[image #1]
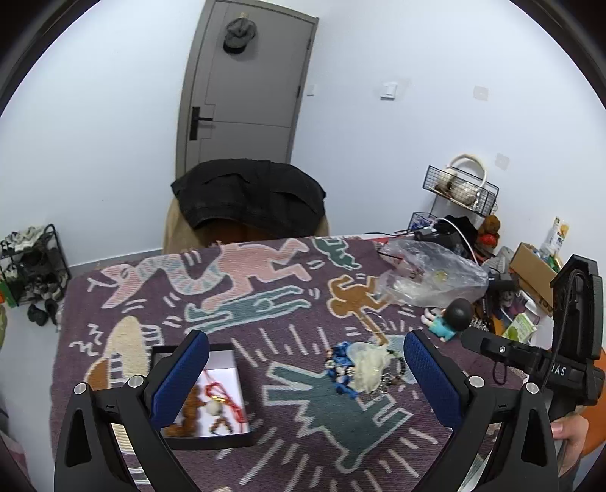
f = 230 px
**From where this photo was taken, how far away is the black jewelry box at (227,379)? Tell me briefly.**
264 mm from the camera.

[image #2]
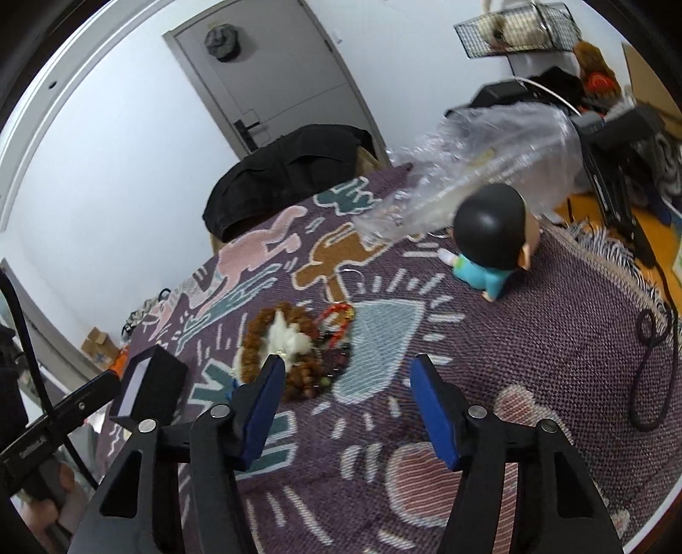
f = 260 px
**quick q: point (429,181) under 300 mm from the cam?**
Yes

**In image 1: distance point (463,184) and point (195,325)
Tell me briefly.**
Somewhere around 872 mm.

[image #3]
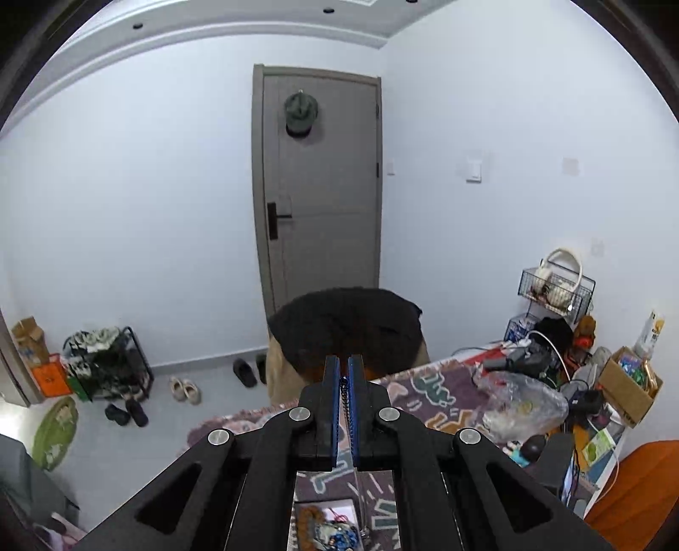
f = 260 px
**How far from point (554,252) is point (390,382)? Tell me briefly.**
Best guess: 722 mm.

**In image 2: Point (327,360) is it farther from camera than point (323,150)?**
No

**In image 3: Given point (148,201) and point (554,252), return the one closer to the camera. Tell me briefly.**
Point (554,252), it seems.

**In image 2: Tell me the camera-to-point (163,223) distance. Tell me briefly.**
I'd estimate 1460 mm.

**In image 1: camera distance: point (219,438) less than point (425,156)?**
Yes

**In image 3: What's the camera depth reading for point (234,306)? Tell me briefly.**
Its depth is about 1679 mm.

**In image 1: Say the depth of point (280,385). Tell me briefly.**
It's roughly 275 mm from the lens.

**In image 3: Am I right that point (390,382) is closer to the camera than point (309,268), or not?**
Yes

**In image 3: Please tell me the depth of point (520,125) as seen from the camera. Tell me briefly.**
Estimated at 678 mm.

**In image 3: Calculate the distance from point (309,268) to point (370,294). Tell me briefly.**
Estimated: 990 mm.

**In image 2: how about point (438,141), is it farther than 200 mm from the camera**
Yes

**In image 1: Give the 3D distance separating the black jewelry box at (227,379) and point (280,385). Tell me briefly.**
The distance is about 70 mm.

